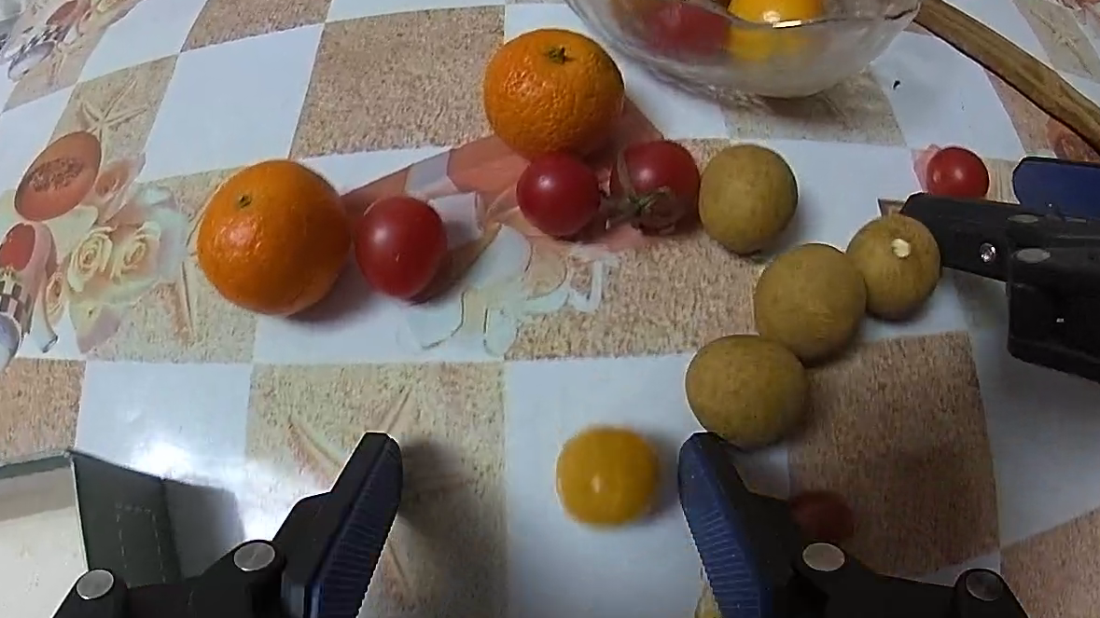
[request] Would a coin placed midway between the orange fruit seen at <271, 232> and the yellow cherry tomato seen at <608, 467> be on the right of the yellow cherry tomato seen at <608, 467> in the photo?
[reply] No.
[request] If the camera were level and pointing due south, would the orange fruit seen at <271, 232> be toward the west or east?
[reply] East.
